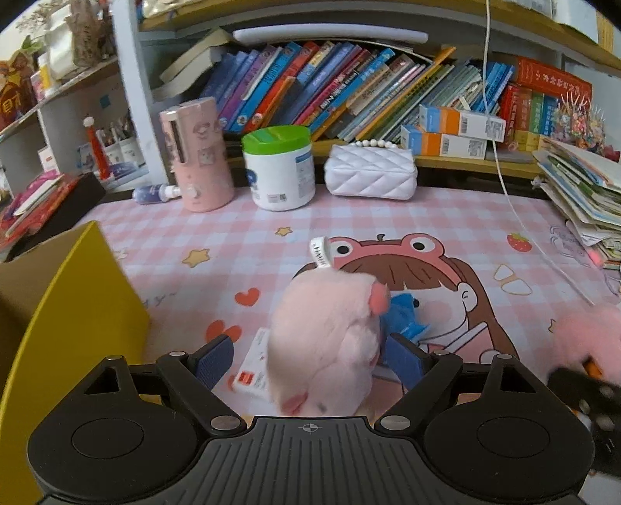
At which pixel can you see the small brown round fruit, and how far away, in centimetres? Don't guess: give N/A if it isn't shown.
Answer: N/A
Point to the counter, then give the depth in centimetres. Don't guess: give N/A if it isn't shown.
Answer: column 233, row 241, 35.0 cm
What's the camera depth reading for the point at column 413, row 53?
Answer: The camera's distance to the point at column 413, row 53 comes out to 35.9 cm.
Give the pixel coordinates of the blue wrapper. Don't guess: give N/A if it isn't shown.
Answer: column 404, row 319
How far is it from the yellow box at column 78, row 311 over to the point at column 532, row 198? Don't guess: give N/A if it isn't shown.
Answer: The point at column 532, row 198 lies at a distance from the yellow box at column 78, row 311 of about 62.7 cm.
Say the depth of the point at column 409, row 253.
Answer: The camera is separated from the point at column 409, row 253 by 30.7 cm.
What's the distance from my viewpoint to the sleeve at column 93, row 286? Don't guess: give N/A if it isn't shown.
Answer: N/A
